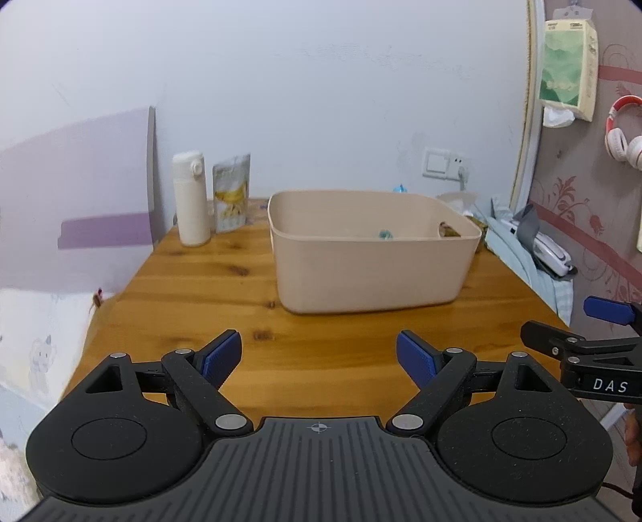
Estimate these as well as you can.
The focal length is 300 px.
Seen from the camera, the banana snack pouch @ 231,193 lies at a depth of 0.60 m.
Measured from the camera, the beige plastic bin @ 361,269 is 0.35 m away.
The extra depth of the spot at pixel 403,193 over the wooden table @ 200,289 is 0.09 m.
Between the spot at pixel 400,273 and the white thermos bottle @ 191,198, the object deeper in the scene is the white thermos bottle @ 191,198.
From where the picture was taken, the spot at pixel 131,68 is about 0.59 m away.
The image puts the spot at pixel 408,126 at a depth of 0.78 m.
